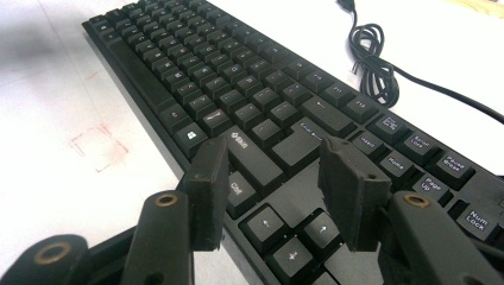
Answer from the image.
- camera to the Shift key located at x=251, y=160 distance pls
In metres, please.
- approximately 0.147 metres
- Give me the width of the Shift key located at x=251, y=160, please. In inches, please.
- approximately 0.7 inches
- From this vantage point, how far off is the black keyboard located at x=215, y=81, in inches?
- approximately 7.5 inches
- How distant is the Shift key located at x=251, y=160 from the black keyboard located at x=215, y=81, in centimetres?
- approximately 7.6 centimetres
